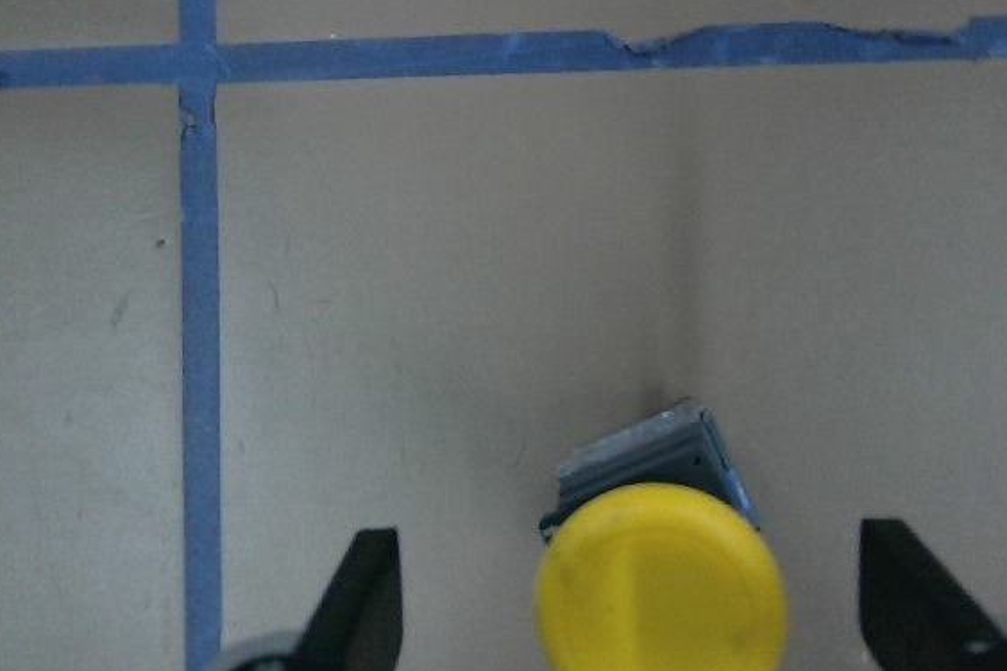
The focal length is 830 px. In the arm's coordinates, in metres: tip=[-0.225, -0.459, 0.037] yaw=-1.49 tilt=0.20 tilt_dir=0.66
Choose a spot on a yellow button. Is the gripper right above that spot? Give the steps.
Yellow button: at (657, 582)
Going straight down, the gripper lands at: (624, 550)
Gap right in the picture ≈ 0.006 m
Gap up in the picture ≈ 0.004 m
Picture right, in the arm's axes = (cos(yaw), sin(yaw)) = (cos(-1.49), sin(-1.49)) = (0.081, -0.997)
Picture up, in the arm's axes = (-sin(yaw), cos(yaw)) = (0.997, 0.081)
Move = gap right × picture right + gap up × picture up = 0.006 × (0.081, -0.997) + 0.004 × (0.997, 0.081) = (0.004, -0.006) m
New position = tip + move = (-0.225, -0.459) + (0.004, -0.006) = (-0.221, -0.465) m
Length of the move = √(0.004² + (-0.006)²) = 0.007 m
Lined up (within 0.02 m)? 0.007 < 0.02, so yes
